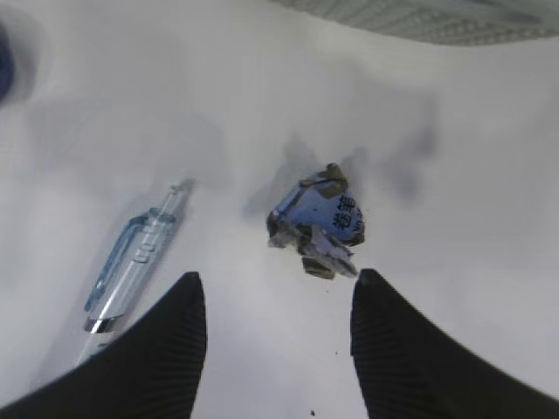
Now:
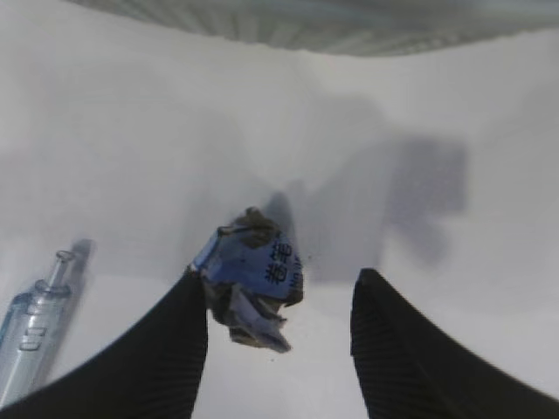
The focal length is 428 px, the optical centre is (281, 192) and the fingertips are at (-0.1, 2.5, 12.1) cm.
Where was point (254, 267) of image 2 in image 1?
[324, 215]
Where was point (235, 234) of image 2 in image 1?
[314, 185]
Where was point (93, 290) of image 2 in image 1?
[190, 221]
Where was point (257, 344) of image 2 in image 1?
[325, 275]
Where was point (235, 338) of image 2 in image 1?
[308, 270]
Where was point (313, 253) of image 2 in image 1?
[371, 207]
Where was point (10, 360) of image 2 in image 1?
[124, 268]
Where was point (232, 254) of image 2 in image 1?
[308, 203]
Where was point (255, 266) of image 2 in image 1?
[325, 214]
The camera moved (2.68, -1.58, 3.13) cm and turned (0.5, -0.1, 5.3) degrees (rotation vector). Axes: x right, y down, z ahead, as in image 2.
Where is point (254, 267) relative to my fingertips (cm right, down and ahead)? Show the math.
Same point in image 1: (324, 215)
Lens distortion: small
Corrected for the turn = (324, 215) rotated by (-0.5, 0.1, -5.3) degrees = (327, 215)
Shift in x = 327 - 254 = 73 px
Pixels from centre = 327 - 281 = 46 px
Depth = (focal length * move right - pixels from centre * move ahead) / shift = (428 * 2.68 - 46 * 3.13) / 73 = (1147.04 - 143.98) / 73 = 1003.06 / 73 = 13.7 cm
Right of the camera = (x - centre x) * depth / focal length = (254 - 281) * 13.7 / 428 = -0.9 cm
Down from the camera = (y - centre y) * depth / focal length = (267 - 192) * 13.7 / 428 = 2.4 cm
From the fingertips = (right, down, depth) - fingertips = (-0.9, 2.4, 13.7) - (-0.1, 2.5, 12.1) = (-0.8, -0.1, 1.6) cm
Between the fingers? no
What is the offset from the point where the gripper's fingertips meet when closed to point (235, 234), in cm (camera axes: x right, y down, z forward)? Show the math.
Same point in image 1: (314, 185)
Lens distortion: small
Corrected for the turn = (314, 185) rotated by (-0.5, 0.1, -5.3) degrees = (314, 186)
Shift in x = 314 - 235 = 79 px
Pixels from centre = 314 - 281 = 33 px
Depth = (focal length * move right - pixels from centre * move ahead) / shift = (428 * 2.68 - 33 * 3.13) / 79 = (1147.04 - 103.29) / 79 = 1043.75 / 79 = 13.2 cm
Right of the camera = (x - centre x) * depth / focal length = (235 - 281) * 13.2 / 428 = -1.4 cm
Down from the camera = (y - centre y) * depth / focal length = (234 - 192) * 13.2 / 428 = 1.3 cm
From the fingertips = (right, down, depth) - fingertips = (-1.4, 1.3, 13.2) - (-0.1, 2.5, 12.1) = (-1.3, -1.2, 1.1) cm
Between the fingers? no
